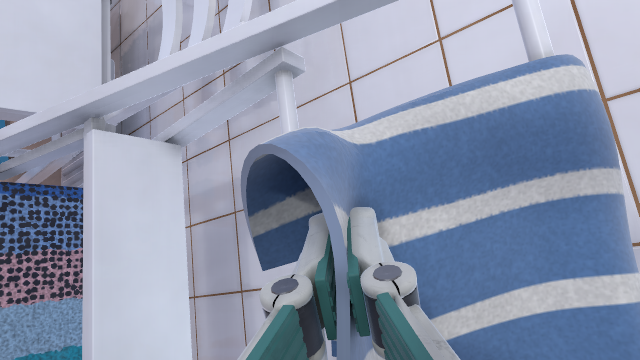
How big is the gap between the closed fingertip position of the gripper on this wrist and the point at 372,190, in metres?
0.034

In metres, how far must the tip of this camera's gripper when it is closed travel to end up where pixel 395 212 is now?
0.040

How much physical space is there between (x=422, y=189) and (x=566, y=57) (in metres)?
0.125

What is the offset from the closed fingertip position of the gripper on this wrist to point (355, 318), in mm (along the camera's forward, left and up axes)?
(-35, -1, -17)

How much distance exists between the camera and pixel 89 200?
0.414 metres

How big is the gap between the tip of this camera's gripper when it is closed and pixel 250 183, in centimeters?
5.8

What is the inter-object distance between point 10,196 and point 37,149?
0.082 metres

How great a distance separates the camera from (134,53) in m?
1.139

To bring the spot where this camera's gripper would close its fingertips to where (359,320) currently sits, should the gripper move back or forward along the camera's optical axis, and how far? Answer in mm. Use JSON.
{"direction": "back", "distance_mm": 39}

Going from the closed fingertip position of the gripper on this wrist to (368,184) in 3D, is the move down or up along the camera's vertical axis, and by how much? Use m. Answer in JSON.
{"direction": "up", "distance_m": 0.028}

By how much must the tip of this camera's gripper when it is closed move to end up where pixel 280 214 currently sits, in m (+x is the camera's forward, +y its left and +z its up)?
(0.050, 0.033, 0.011)

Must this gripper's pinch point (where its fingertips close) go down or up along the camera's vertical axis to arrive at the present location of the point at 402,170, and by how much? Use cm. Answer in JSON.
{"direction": "up", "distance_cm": 3.4}

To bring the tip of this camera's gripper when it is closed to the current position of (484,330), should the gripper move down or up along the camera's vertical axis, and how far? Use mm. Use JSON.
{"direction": "down", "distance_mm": 48}

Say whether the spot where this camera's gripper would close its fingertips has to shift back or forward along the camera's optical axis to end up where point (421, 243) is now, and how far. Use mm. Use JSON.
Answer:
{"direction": "forward", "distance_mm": 28}

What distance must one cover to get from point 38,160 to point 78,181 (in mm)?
594

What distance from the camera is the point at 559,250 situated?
212 millimetres

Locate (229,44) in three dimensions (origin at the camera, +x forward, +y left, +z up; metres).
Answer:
(0.351, 0.080, 0.120)

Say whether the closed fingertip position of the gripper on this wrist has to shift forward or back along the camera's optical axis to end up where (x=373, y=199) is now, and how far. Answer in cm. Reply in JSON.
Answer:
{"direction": "forward", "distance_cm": 2.0}

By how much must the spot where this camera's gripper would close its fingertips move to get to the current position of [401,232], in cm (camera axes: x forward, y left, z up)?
(2.7, -3.0, 0.4)

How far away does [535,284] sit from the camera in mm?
210
